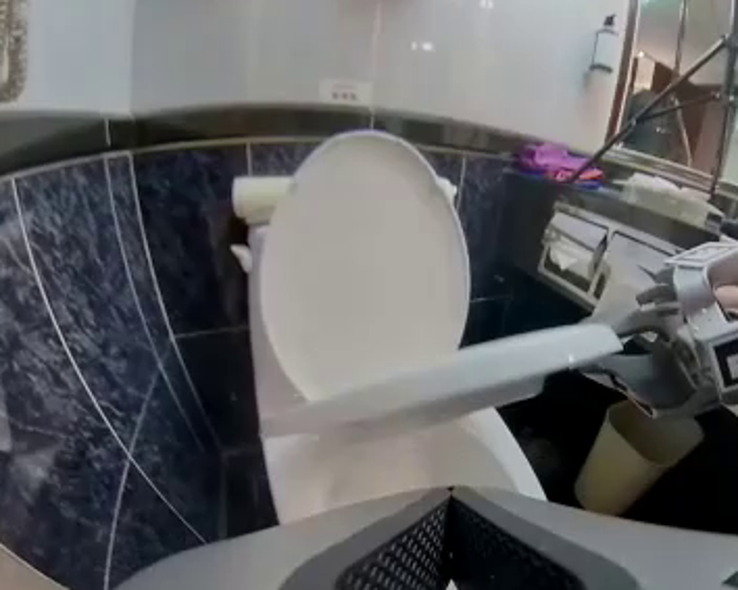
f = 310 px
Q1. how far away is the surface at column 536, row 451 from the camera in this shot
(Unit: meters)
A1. About 0.838 m

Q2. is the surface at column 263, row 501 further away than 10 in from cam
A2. Yes

